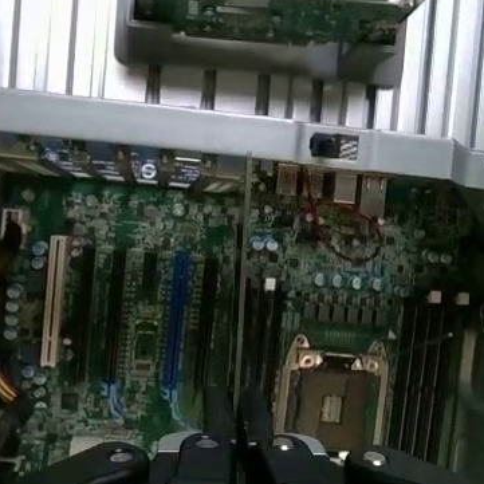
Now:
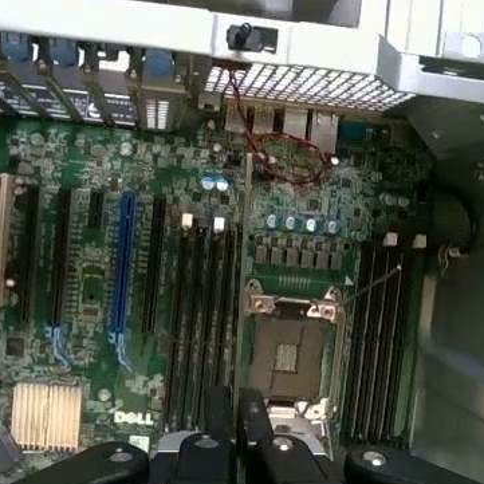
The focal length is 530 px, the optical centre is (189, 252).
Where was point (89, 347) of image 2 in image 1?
[141, 401]
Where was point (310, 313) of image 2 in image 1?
[354, 366]
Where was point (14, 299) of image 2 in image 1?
[68, 356]
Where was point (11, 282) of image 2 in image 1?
[68, 340]
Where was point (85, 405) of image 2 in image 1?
hidden
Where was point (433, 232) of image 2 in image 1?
[476, 289]
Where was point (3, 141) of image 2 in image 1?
[59, 203]
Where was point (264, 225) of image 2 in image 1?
[311, 283]
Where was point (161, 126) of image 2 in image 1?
[217, 192]
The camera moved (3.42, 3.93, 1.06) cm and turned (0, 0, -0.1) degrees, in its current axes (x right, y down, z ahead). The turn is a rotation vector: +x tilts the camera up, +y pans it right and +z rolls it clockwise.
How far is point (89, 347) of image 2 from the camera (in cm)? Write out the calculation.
Match in image 1: (141, 401)
Lens distortion: small
Without the rotation = (141, 401) rotated by (0, 0, 0.1) degrees = (141, 401)
Disparity in y = 401 - 347 = 54 px
Pixels from centre = 401 - 252 = 149 px
Depth = (focal length * move down - pixels from centre * move ahead) / disparity = (530 * 3.93 - 149 * 1.06) / 54 = (2082.9 - 157.94) / 54 = 1924.96 / 54 = 35.6 cm
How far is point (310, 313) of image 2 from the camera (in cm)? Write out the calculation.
Match in image 1: (354, 366)
Lens distortion: small
Without the rotation = (354, 366) rotated by (0, 0, 0.1) degrees = (354, 366)
Disparity in y = 366 - 313 = 53 px
Pixels from centre = 366 - 252 = 114 px
Depth = (focal length * move down - pixels from centre * move ahead) / disparity = (530 * 3.93 - 114 * 1.06) / 53 = (2082.9 - 120.84) / 53 = 1962.06 / 53 = 37.0 cm
